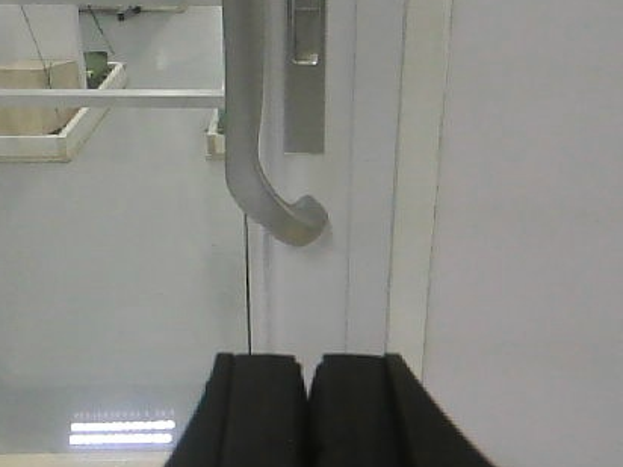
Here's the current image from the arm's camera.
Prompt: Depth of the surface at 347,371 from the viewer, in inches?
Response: 4.3 in.

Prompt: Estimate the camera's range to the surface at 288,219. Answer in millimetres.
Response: 488 mm.

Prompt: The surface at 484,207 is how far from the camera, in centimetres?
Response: 56.3 cm.

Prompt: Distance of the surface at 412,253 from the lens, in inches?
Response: 22.4 in.

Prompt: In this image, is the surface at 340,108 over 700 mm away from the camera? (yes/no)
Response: No.

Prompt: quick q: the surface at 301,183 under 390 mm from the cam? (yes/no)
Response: No.

